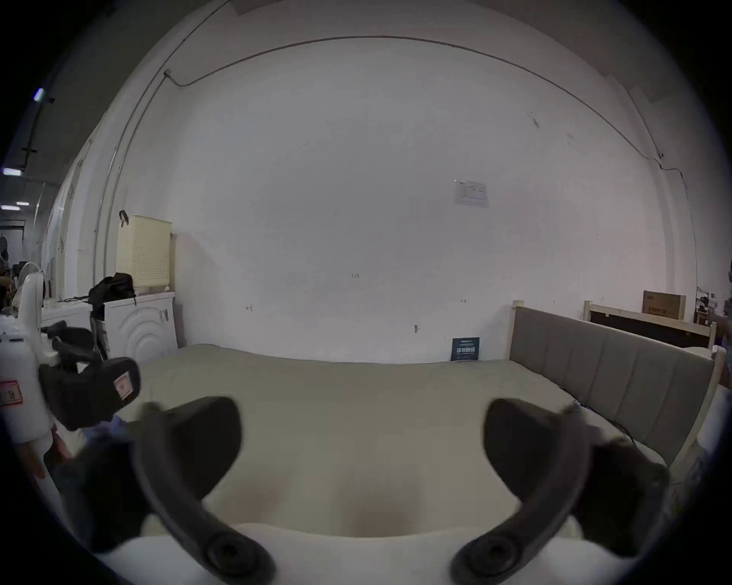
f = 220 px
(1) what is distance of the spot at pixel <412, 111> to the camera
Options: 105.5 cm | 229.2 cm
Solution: 105.5 cm
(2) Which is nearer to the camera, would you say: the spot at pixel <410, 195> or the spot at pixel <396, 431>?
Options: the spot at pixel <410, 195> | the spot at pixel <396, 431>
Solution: the spot at pixel <396, 431>
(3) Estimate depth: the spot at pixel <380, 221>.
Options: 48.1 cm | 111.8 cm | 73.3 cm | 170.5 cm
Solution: 111.8 cm
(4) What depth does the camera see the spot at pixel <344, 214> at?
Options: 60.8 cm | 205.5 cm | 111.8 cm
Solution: 111.8 cm
